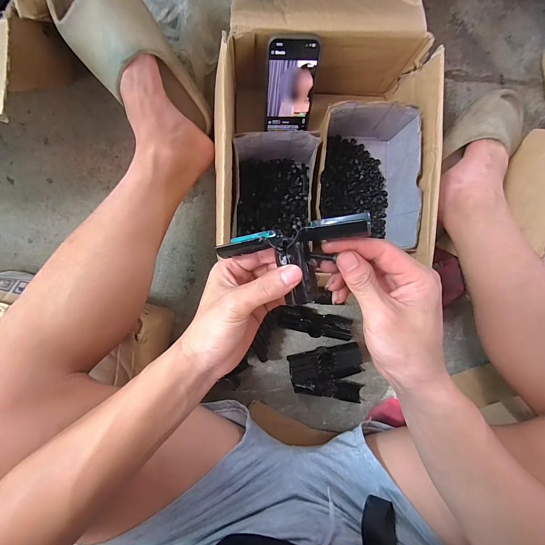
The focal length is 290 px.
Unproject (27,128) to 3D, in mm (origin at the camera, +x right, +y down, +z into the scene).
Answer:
(-391, -231, 464)

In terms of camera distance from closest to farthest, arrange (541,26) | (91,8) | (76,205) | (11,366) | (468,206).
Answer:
(11,366)
(91,8)
(468,206)
(76,205)
(541,26)

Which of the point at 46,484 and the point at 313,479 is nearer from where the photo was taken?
the point at 46,484

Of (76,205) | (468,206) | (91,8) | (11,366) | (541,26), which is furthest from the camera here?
(541,26)

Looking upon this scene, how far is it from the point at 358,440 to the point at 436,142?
1.466ft

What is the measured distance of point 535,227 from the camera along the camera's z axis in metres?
0.438

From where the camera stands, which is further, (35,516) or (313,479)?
(313,479)

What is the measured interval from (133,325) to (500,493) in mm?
413

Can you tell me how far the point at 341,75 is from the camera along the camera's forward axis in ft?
1.504

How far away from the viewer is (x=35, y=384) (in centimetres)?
28.1

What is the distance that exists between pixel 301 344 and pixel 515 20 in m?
0.727

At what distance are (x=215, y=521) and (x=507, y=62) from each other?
895mm

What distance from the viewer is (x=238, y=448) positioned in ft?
1.343

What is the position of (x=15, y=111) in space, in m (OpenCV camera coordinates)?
(-0.404, -0.253, 0.455)

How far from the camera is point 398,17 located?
1.248 feet

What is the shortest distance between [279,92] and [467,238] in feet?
1.158

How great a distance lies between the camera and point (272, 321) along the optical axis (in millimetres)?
510

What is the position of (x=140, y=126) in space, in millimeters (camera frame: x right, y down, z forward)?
(-174, -192, 383)

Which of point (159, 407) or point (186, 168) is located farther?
point (186, 168)

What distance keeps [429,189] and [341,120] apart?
0.560ft

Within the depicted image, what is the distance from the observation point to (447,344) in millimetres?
571

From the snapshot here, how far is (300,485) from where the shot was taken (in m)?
0.396

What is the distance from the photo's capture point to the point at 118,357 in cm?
39.1
